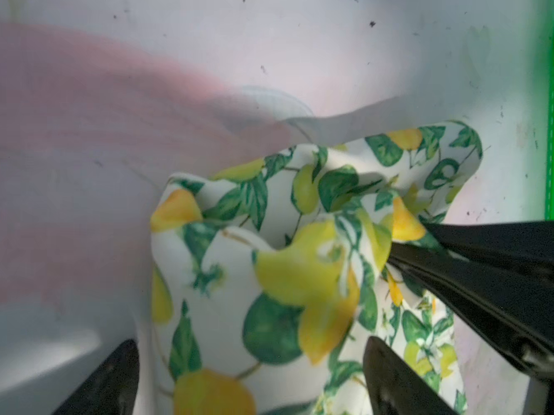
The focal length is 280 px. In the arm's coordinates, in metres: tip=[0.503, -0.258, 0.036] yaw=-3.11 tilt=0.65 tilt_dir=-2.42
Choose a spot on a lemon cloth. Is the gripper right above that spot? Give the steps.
Lemon cloth: pixel (269, 364)
Going straight down, the gripper lands at: (248, 346)
Error right in the picture: about -0.008 m, ignoring height (the point only appears right of the landing spot because of the viewpoint)
Error up in the picture: about 0.011 m, ignoring height (the point only appears below the landing spot because of the viewpoint)
Picture right, in the arm's axes = (cos(yaw), sin(yaw)) = (cos(-3.11), sin(-3.11)) = (-1.000, -0.032)
Picture up, in the arm's axes = (-sin(yaw), cos(yaw)) = (0.032, -1.000)
Move = error right * picture right + error up * picture up = -0.008 * (-1.000, -0.032) + 0.011 * (0.032, -1.000) = (0.008, -0.011) m
New position = tip + move = (0.503, -0.258) + (0.008, -0.011) = (0.511, -0.269) m
Length of the move = sqrt(0.008^2 + (-0.011)^2) = 0.014 m
Lined up (within 0.02 m)? 0.014 < 0.02, so yes
